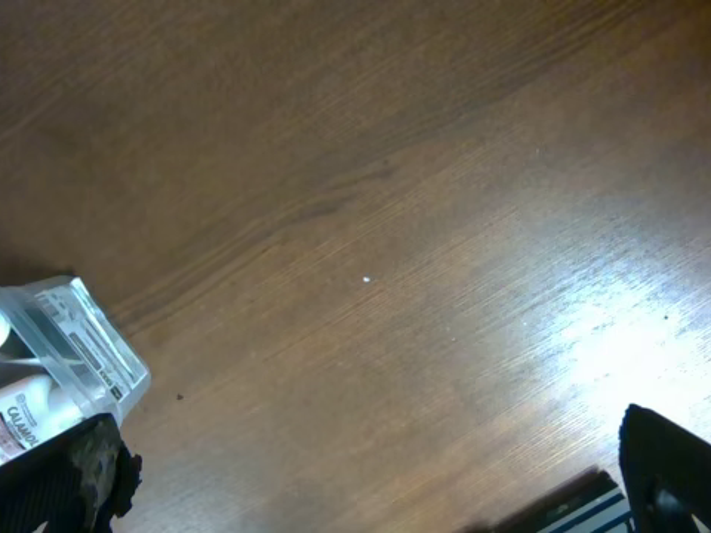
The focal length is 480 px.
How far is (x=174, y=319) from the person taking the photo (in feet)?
1.25

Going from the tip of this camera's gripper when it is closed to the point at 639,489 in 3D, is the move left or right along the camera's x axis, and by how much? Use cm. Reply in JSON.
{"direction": "right", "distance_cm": 5.0}

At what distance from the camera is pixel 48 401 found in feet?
1.18

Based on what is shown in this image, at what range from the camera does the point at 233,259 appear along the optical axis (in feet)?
1.23

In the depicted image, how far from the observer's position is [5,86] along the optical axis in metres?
0.35

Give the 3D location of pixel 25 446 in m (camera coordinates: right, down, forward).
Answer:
(-0.252, 0.138, 0.362)

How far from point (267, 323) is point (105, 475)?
0.30 metres

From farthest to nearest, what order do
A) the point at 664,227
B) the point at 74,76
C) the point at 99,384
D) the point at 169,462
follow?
the point at 169,462 → the point at 664,227 → the point at 74,76 → the point at 99,384

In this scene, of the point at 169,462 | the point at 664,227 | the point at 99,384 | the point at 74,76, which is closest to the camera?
the point at 99,384

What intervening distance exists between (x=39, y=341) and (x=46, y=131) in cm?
16.5

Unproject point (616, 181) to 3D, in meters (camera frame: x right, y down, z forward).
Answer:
(0.203, -0.066, 0.372)

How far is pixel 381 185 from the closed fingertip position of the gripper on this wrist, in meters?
0.29

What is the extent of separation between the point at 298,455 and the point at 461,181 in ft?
0.86

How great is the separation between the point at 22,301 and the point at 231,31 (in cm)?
22.9

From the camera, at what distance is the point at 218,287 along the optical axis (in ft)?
1.24

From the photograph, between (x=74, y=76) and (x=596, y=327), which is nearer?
(x=74, y=76)

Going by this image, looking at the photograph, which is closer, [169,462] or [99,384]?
[99,384]

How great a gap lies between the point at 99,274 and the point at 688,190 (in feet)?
1.53

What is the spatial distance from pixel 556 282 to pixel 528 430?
0.13 m

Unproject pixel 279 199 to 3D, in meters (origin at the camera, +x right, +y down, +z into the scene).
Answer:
(-0.058, -0.051, 0.367)

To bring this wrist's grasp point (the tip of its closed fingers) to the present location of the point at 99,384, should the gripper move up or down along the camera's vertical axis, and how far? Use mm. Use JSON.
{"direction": "down", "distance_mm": 44}

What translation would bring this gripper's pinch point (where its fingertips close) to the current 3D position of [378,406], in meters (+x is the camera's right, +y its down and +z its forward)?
(0.020, 0.082, 0.307)

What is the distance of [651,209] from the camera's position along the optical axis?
37.6 cm

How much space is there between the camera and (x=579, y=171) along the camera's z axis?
0.37m

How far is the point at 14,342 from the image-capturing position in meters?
0.30

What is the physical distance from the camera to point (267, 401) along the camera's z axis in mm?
398

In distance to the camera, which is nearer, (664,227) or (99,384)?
(99,384)
